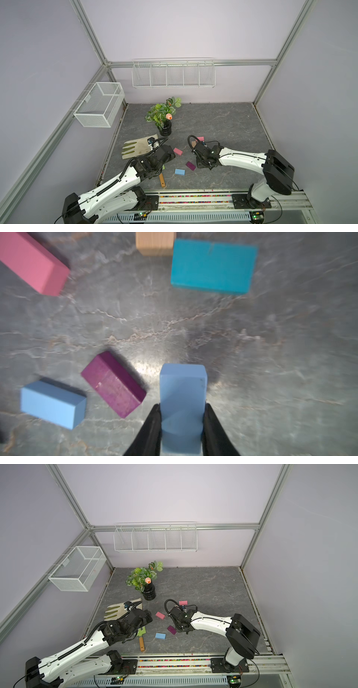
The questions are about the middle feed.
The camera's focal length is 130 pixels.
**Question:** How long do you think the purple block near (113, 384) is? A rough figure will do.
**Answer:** ~6 cm

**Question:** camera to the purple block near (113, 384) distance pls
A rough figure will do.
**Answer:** ~12 cm

